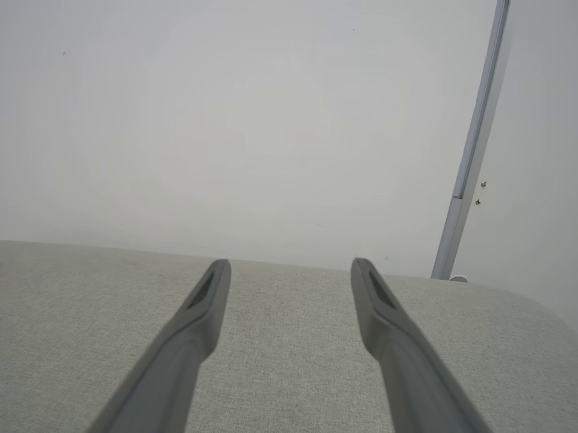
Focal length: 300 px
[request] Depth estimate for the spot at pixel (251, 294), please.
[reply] Roughly 0.393 m.
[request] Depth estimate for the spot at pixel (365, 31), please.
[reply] Roughly 0.505 m.
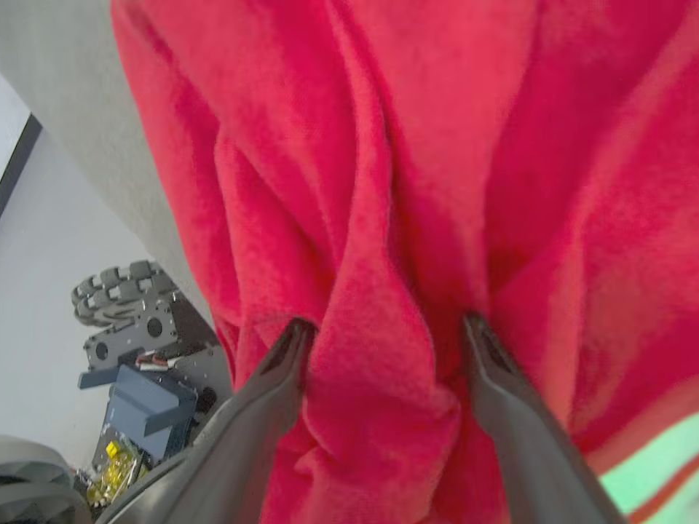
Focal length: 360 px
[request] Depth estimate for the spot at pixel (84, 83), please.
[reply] Roughly 0.203 m.
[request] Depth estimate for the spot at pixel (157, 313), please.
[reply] Roughly 0.394 m.
